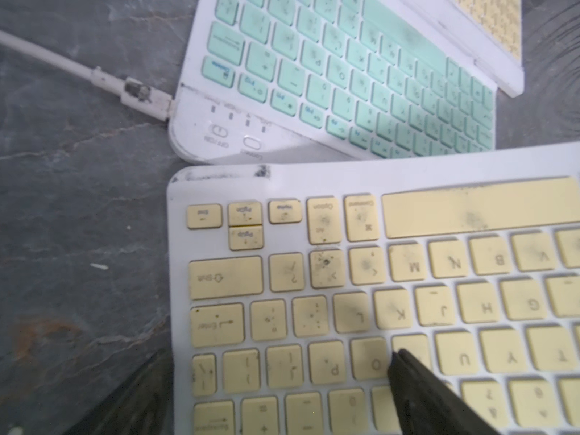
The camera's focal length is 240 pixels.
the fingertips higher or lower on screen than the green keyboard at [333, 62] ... Lower
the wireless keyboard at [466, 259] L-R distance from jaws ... 7.2 cm right
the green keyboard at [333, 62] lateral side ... Right
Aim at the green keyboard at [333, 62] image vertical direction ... Up
